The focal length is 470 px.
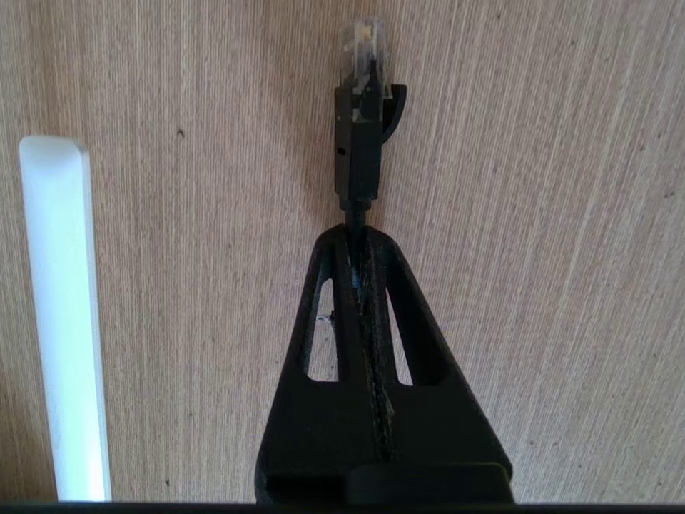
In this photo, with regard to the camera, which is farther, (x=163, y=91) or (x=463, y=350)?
(x=463, y=350)

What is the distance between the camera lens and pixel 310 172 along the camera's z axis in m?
0.122

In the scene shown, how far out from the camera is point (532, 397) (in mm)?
143

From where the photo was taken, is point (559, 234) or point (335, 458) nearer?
point (335, 458)

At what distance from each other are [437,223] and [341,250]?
28 millimetres

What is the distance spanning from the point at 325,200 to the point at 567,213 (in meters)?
0.063

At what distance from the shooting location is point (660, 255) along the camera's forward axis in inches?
5.01

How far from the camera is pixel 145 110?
0.386ft

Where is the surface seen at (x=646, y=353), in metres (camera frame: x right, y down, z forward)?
(0.087, 0.028, 0.137)

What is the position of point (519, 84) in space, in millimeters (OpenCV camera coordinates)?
(42, -41, 114)

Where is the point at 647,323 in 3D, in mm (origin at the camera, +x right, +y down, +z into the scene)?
(85, 19, 134)

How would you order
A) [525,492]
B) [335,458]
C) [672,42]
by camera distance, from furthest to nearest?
[525,492] → [672,42] → [335,458]

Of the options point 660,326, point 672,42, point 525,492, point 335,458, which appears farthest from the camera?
point 525,492

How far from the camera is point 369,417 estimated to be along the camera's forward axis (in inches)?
2.98

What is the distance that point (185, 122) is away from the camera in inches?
4.66

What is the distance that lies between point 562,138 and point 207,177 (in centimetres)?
9.1

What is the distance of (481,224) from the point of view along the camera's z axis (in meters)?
0.126

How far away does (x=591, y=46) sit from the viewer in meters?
0.111

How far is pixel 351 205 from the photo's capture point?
0.386 feet

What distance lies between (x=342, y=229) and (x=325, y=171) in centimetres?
1.6

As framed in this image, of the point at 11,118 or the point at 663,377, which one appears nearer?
the point at 11,118

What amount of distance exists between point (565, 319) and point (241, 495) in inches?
4.77

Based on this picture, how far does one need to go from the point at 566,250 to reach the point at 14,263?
15.8 centimetres
